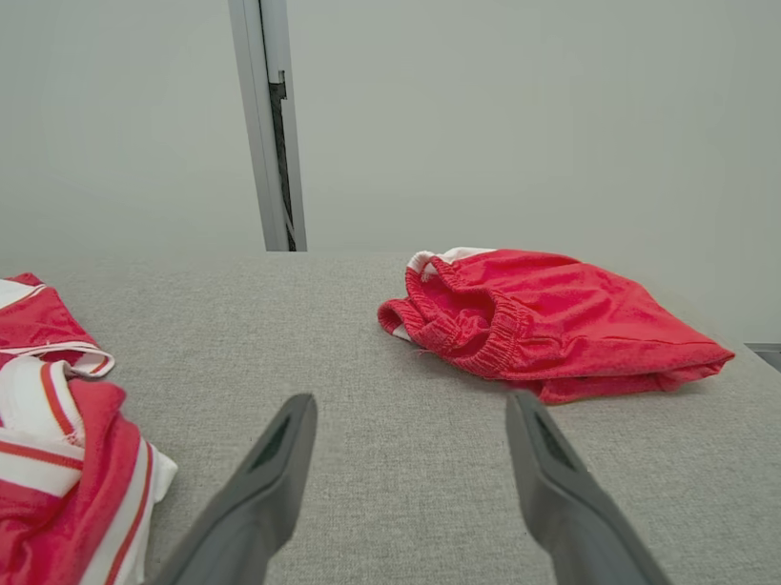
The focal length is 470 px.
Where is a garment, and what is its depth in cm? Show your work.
Position in the image: (524, 315)
Opposite edges: (406, 268), (688, 381)
Apparent span = sqrt((688 - 406)^2 + (381 - 268)^2) = 304 px
Actual span ≈ 18.5 cm
Distance from the camera = focal length * actual span / apparent span = 470 * 18.5 / 304 = 28.6 cm
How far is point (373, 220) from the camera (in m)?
0.602
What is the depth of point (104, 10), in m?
0.453
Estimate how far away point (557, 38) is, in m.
0.518
